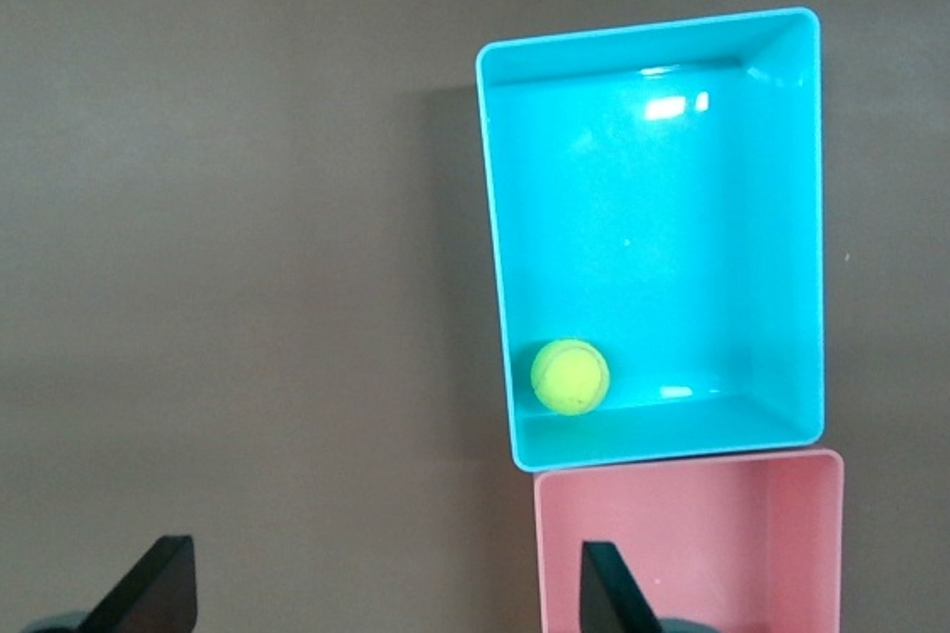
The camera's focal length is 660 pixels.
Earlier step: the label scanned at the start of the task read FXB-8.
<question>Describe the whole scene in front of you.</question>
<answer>Two rectangular plastic bins, one bright blue and one pink, sit end to end on a plain grey-brown surface. A fuzzy yellow-green ball rests in a corner of the blue one, while the visible part of the pink one looks empty. Your two dark gripper fingers reach in from the bottom of the view.</answer>
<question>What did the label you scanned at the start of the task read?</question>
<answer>The label read FXB-8.</answer>
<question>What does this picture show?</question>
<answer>A yellow-green ball sits in a blue bin next to a pink bin on a plain grey-brown surface, with dark gripper fingers at the bottom edge.</answer>
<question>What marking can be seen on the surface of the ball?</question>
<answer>A curved seam line</answer>
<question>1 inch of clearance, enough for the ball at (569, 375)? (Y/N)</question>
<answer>N</answer>
